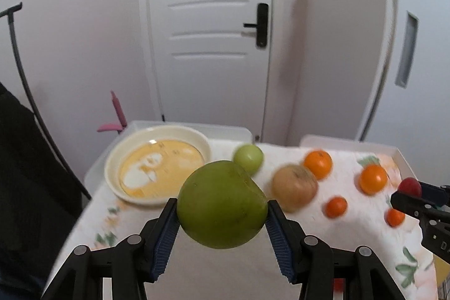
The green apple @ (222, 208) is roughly 4.7 cm across.
